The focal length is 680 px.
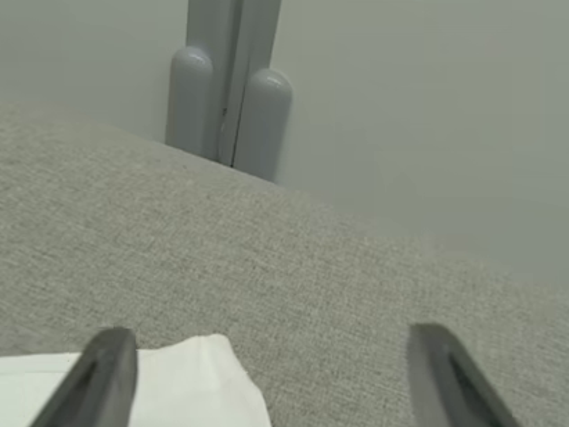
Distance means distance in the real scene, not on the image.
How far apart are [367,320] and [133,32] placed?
0.459 m

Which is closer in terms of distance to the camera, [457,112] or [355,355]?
[355,355]

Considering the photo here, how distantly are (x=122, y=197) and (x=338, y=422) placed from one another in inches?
4.62

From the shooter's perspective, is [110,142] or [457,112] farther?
[457,112]

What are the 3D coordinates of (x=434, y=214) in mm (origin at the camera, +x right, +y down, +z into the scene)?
(135, 2, 628)

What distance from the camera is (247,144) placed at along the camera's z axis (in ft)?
2.092

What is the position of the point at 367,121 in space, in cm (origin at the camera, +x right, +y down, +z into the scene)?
(7.0, -7.6, 59.5)

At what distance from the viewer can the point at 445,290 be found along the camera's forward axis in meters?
0.255

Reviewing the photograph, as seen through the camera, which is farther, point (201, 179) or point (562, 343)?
point (201, 179)

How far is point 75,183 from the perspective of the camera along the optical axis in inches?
9.96

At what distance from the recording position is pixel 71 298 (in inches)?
8.00

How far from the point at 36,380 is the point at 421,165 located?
18.78 inches

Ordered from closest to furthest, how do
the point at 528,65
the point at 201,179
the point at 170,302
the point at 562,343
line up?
the point at 170,302 → the point at 562,343 → the point at 201,179 → the point at 528,65

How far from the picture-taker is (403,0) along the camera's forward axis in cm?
53.0

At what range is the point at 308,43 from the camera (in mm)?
573

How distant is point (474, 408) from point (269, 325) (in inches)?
5.00

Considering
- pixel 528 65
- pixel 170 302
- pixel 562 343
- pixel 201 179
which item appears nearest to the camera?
pixel 170 302

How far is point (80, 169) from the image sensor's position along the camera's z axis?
262 millimetres

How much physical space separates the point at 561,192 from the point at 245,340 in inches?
17.63

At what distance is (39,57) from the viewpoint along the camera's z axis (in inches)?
25.78

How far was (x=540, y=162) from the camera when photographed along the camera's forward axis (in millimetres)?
571

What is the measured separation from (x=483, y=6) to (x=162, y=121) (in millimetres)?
300

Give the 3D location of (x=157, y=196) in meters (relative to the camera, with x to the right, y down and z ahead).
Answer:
(-0.048, -0.006, 0.260)
